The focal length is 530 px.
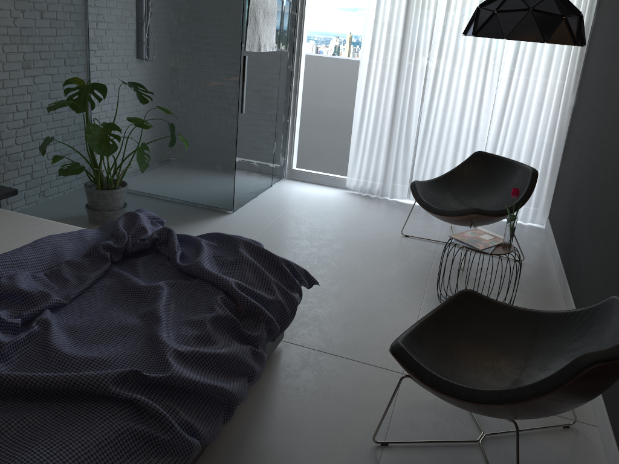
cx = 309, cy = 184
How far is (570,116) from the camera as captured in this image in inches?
175

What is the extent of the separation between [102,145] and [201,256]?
1.63 metres

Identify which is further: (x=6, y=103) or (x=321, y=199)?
(x=321, y=199)

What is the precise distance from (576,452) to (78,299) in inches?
81.1

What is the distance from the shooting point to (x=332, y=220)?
444 cm

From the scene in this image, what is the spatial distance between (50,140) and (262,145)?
1760mm

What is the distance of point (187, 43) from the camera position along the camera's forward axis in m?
4.15

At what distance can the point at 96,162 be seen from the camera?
3.83 meters

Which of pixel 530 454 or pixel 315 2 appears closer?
pixel 530 454

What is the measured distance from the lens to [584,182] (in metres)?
3.50

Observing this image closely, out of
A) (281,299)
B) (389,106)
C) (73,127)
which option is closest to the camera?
(281,299)

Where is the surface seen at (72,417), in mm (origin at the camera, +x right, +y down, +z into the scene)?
(-627, 615, 1411)

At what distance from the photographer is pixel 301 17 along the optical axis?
16.5 ft

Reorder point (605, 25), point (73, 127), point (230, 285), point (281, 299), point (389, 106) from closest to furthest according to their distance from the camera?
point (230, 285) → point (281, 299) → point (605, 25) → point (73, 127) → point (389, 106)

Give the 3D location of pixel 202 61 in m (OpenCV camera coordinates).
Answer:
(-0.83, -0.95, 4.15)

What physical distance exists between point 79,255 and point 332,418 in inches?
49.9

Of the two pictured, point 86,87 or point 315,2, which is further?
point 315,2

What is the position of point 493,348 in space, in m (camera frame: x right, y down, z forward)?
(0.78, 0.70, 2.27)

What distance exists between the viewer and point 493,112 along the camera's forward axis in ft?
15.2

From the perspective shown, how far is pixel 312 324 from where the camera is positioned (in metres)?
2.90

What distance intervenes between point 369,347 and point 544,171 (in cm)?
270

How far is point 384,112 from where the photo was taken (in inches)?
194

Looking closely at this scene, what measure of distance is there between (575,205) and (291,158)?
2704 millimetres
